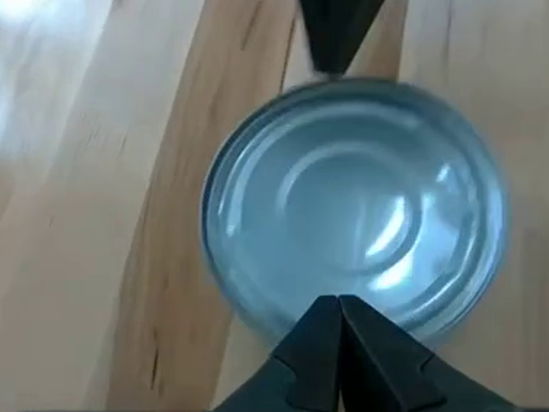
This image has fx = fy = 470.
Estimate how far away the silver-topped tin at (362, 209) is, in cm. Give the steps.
Real size ≈ 8.4 cm
Opposite edges: (201, 208), (506, 211)
Size in pixels = √((506 − 201)² + (211 − 208)²) = 305 px
Distance = focal length × real size ÷ size in pixels = 470 × 8.4 ÷ 305 = 12.9 cm
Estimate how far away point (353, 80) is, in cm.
14.0
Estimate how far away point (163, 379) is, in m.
0.156
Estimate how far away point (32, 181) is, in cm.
18.7
